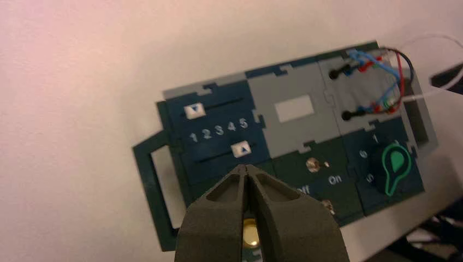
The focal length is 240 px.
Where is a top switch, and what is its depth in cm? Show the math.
Pixel: (195, 111)
Edges: (185, 113), (203, 108)
Size in pixels = sqrt((203 - 185)^2 + (113 - 108)^2) = 19 px
Real size ≈ 2.1 cm
Depth = focal length * real size / size in pixels = 240 * 2.1 / 19 = 26.5 cm
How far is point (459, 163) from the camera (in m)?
0.432
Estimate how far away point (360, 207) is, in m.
0.303
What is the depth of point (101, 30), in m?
0.331
